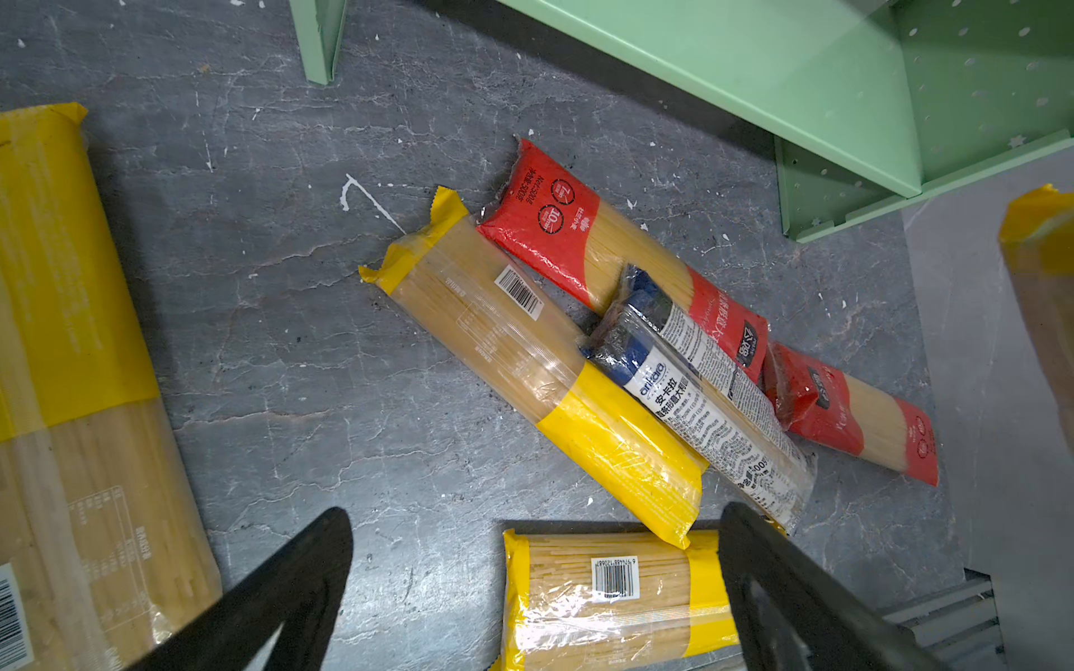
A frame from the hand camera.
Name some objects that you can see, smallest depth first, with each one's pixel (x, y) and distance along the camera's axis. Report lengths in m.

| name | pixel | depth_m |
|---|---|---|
| green metal shelf | [319, 24] | 0.213 |
| yellow pasta package | [453, 280] | 0.248 |
| yellow pasta package | [610, 601] | 0.256 |
| red pasta package | [545, 217] | 0.288 |
| green metal shelf | [874, 108] | 0.323 |
| red pasta package | [813, 400] | 0.347 |

